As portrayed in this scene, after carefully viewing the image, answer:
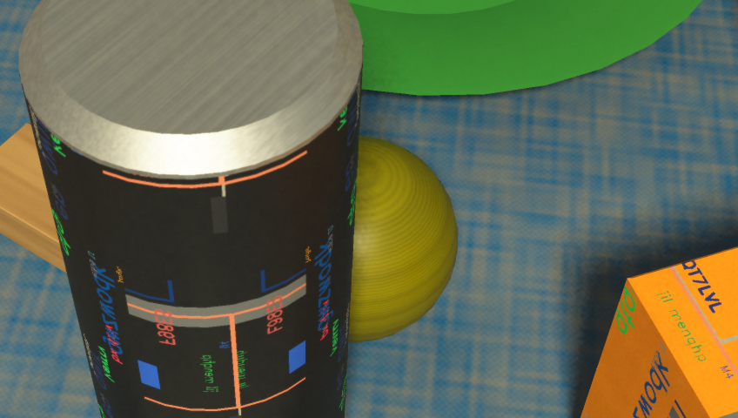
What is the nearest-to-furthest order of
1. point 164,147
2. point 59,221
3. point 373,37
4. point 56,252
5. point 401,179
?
point 164,147 < point 59,221 < point 401,179 < point 56,252 < point 373,37

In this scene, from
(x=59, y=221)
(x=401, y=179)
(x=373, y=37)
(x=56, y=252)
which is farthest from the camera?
(x=373, y=37)

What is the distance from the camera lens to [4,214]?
328 millimetres

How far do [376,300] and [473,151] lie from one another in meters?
0.086

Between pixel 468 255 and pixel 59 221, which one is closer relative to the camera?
pixel 59 221

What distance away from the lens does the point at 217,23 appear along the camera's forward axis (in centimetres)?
19.7

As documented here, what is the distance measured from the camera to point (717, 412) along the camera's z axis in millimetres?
230

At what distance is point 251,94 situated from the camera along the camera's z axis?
188 millimetres

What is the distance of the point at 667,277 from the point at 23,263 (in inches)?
6.64

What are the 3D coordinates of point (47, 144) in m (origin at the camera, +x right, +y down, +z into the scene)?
(-0.048, -0.010, 0.193)

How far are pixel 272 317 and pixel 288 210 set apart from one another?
0.088 feet

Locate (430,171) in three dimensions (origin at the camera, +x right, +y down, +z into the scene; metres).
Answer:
(0.015, -0.009, 0.304)

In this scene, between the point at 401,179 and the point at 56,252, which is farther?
the point at 56,252

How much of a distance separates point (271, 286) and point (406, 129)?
0.163 metres

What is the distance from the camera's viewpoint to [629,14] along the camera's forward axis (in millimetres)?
383

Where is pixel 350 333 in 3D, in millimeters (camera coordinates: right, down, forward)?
(-4, 29, 299)

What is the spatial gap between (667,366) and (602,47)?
0.151 m

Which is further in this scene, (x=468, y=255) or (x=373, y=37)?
(x=373, y=37)

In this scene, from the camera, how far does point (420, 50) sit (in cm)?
37.1

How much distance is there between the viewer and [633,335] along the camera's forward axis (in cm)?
25.3

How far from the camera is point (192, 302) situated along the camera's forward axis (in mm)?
208

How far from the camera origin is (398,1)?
0.395 meters

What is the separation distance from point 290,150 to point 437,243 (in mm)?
112
